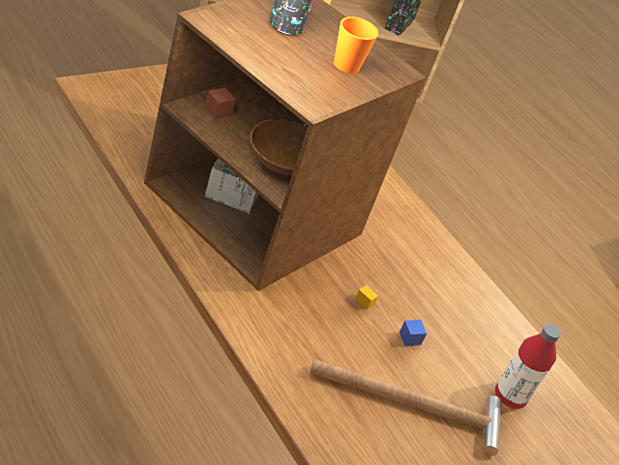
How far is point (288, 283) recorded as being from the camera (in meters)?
1.839

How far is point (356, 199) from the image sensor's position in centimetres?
186.0

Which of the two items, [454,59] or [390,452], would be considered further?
[454,59]

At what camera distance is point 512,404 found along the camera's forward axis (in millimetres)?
1754

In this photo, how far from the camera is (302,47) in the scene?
170.5 cm

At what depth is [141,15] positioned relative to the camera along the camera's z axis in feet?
12.435

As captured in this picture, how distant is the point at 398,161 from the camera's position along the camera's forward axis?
11.623 feet

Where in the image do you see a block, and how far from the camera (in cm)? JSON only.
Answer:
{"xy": [413, 332], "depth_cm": 178.4}

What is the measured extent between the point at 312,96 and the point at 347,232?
0.400 m

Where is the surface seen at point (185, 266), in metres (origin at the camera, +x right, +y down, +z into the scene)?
(-0.225, 0.062, 1.800)

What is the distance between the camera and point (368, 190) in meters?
1.876

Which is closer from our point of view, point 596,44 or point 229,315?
point 229,315

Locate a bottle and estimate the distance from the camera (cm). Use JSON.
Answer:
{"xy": [528, 368], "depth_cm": 169.3}

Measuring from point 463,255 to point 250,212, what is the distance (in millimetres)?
446

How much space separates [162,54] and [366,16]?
2.523 ft

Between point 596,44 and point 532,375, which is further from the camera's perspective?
point 596,44

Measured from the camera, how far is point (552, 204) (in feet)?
11.801

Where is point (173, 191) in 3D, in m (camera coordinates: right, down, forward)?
(-0.263, -0.080, 1.926)

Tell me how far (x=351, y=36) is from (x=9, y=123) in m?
1.821
